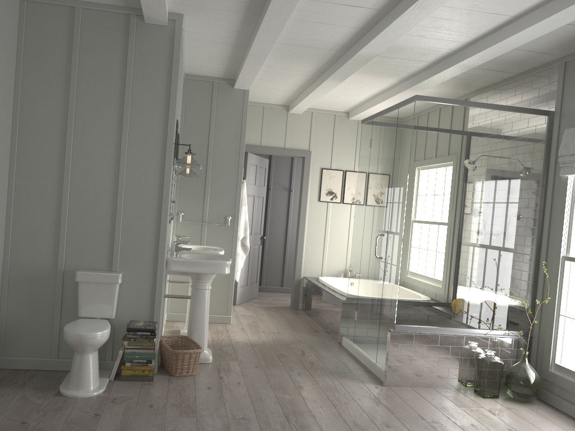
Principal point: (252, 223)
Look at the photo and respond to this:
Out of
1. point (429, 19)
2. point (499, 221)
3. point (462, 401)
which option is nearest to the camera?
point (429, 19)

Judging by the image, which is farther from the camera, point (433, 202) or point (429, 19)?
point (433, 202)

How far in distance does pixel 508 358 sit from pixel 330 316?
75.3 inches

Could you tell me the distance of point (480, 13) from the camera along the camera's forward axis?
333cm

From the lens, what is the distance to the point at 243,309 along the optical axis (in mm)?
6588

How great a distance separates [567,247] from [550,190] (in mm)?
484

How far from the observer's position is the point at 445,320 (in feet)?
13.4

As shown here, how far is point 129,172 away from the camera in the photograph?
12.4 ft

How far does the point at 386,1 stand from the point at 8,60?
8.63 feet

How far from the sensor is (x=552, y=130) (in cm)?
411

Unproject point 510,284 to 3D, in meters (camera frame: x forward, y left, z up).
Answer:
(4.16, -2.16, -0.51)

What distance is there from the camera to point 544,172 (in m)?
4.14

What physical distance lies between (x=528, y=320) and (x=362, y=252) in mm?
1521

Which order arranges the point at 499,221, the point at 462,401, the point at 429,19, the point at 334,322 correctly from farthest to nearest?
the point at 334,322 → the point at 499,221 → the point at 462,401 → the point at 429,19

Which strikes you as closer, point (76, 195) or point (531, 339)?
point (76, 195)

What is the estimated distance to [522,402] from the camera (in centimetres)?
390

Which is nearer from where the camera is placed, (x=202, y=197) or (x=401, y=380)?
(x=401, y=380)

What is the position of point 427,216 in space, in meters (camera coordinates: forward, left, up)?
(4.03, -1.42, 0.06)

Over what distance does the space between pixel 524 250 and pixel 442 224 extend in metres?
0.77

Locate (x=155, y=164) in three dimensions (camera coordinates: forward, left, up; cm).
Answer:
(381, 74, 45)

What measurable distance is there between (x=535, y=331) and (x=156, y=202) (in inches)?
129

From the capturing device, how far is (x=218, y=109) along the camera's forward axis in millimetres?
5612

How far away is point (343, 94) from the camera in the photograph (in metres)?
5.87
